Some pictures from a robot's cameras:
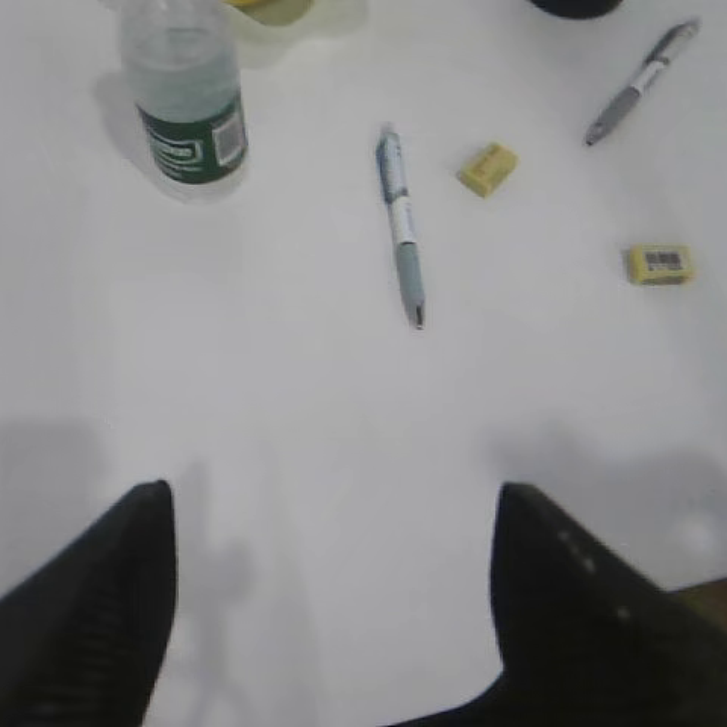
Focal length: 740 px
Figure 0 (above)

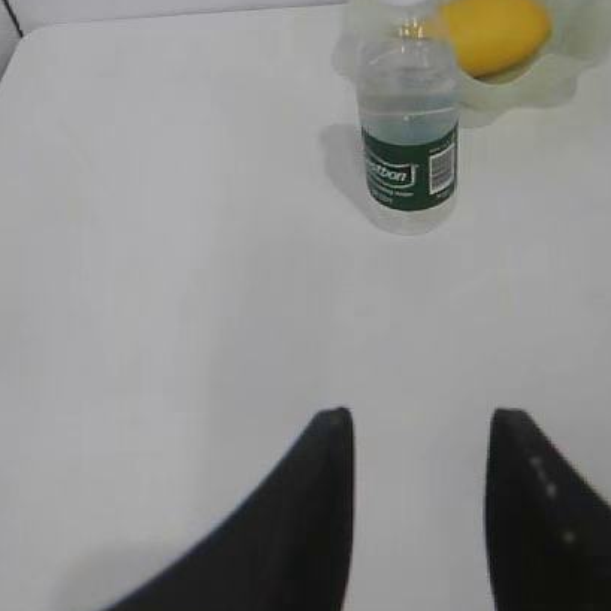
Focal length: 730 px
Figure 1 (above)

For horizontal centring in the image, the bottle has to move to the left.
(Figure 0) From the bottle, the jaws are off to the right as seen in the photo.
